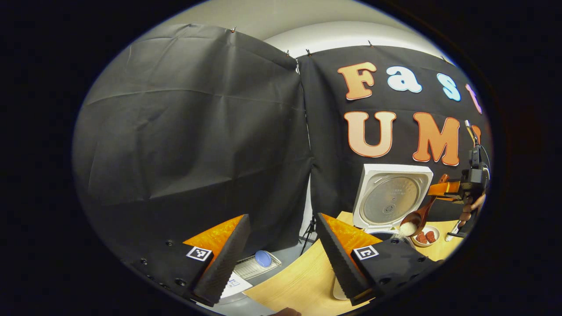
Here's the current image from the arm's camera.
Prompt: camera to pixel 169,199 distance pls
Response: 32.7cm

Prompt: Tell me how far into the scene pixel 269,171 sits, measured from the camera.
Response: 71.7cm

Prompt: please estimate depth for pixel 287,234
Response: 103.5cm

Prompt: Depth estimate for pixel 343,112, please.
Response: 81.9cm

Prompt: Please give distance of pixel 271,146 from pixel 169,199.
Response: 53.7cm

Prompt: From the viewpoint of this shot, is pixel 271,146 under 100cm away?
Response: yes

